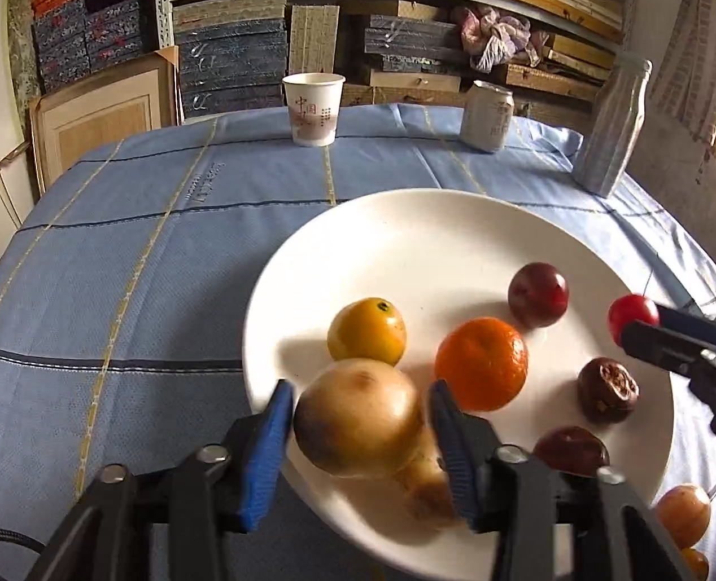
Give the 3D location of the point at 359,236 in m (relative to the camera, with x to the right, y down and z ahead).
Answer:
(0.001, -0.036, 0.230)

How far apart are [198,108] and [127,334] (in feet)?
3.901

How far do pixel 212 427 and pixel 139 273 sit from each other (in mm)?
146

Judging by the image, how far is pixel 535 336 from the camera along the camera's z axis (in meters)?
0.200

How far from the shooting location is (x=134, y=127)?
906mm

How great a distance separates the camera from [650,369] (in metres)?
0.160

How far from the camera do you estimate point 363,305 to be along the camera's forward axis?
159mm

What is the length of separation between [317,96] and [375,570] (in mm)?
414

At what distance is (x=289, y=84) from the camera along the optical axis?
33.6 cm

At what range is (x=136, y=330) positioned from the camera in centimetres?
19.4

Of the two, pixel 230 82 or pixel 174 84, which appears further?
pixel 230 82

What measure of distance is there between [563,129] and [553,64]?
850 millimetres

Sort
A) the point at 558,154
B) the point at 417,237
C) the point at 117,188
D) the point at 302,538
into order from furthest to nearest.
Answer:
the point at 558,154, the point at 117,188, the point at 417,237, the point at 302,538

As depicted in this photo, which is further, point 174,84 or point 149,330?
point 174,84

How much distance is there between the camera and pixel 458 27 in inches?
38.29

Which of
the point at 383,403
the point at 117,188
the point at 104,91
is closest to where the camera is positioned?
the point at 383,403

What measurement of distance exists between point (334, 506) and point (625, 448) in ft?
0.530

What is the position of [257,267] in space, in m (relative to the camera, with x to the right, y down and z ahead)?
(-0.071, -0.017, 0.240)

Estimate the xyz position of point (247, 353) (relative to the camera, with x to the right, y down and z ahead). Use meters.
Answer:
(-0.048, 0.027, 0.143)

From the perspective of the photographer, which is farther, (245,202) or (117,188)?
(117,188)

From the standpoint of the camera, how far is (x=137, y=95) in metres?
0.850

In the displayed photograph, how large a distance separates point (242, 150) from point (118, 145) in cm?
23.8

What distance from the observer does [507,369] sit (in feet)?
0.458
